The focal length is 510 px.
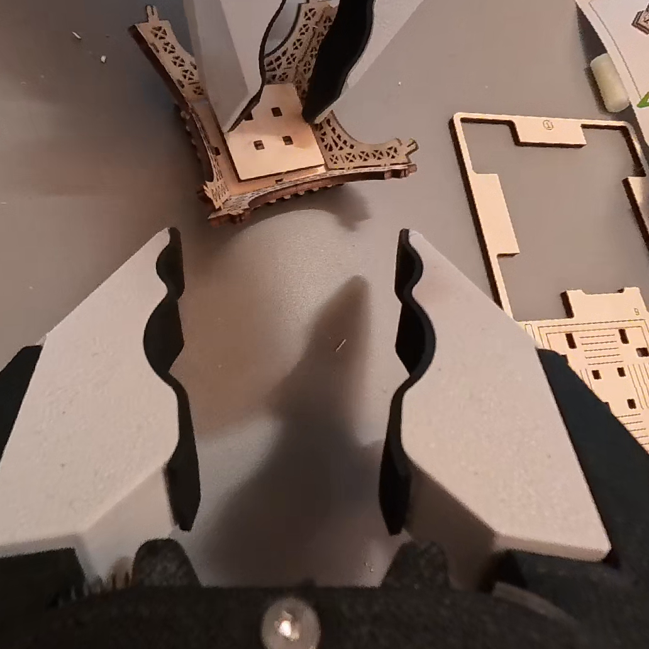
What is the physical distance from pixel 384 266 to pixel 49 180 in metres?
0.112

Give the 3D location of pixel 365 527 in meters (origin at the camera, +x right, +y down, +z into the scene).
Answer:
(0.011, 0.056, 0.152)

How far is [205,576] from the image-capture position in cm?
13.6

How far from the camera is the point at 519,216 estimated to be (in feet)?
0.650

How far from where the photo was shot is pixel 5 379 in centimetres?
8.1

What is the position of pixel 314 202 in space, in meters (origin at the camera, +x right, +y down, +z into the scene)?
(-0.005, -0.044, 0.173)

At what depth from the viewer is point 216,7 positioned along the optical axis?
0.352 ft

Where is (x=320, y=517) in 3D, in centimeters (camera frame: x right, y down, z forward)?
(-0.2, 5.2, 14.9)

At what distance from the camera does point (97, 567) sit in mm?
66

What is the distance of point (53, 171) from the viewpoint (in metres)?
0.148

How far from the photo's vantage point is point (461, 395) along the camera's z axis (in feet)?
0.276

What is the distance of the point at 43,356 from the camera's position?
8.5 centimetres

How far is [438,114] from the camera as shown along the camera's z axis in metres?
0.200
